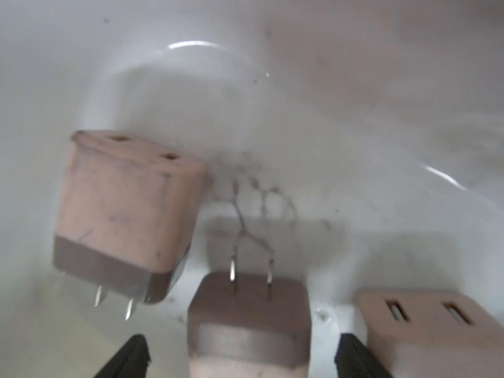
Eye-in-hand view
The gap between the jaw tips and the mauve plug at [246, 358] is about 0.9 centimetres.
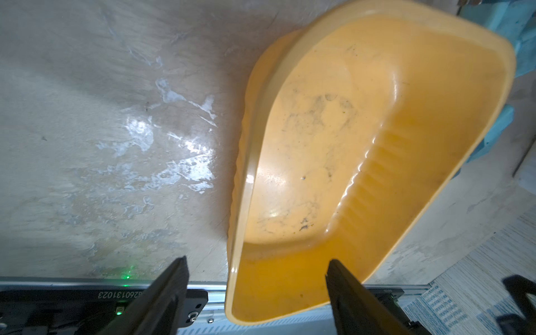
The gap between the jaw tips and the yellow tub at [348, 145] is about 13.5 centimetres.
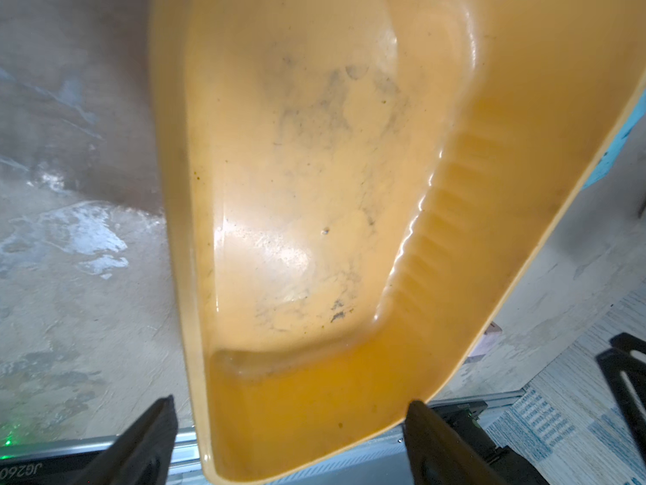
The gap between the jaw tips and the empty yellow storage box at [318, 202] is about 9.5 centimetres.
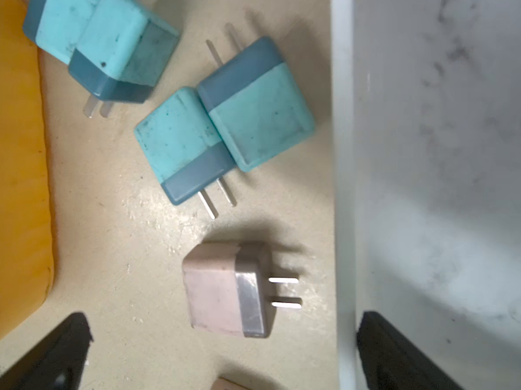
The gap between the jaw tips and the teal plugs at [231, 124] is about 8.2 centimetres.
